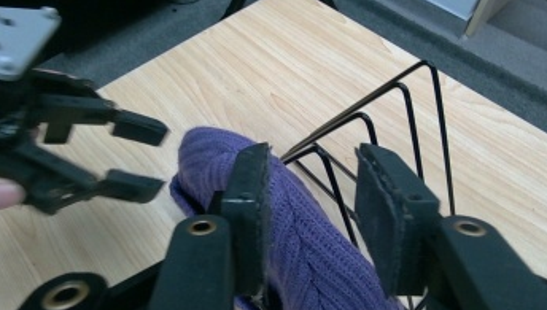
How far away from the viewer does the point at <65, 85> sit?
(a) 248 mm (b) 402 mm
a
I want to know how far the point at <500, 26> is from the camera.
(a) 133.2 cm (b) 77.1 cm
a
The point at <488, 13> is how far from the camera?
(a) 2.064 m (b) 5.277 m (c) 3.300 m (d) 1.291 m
d
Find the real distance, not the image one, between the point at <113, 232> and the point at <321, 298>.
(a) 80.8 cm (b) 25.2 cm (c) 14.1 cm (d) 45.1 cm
b
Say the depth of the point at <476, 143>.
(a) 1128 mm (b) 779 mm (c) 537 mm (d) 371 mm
d
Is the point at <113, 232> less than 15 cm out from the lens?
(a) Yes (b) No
b
